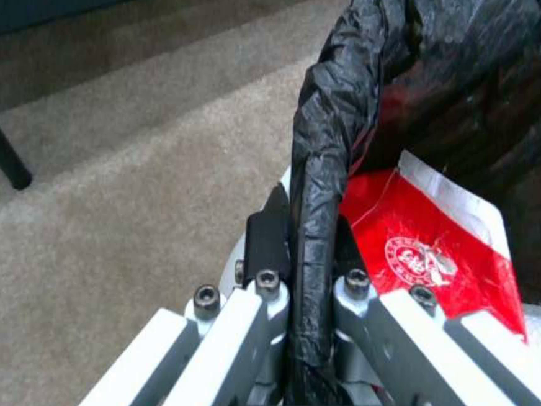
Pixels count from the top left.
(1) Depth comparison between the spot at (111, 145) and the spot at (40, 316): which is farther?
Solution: The spot at (111, 145).
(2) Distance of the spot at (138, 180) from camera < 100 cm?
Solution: Yes.
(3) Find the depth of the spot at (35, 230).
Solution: 40.3 cm.
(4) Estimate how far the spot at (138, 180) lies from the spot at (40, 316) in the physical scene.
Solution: 18.3 cm.
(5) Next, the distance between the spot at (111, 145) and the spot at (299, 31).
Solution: 44.3 cm.
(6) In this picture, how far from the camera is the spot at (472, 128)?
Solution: 19.2 cm.
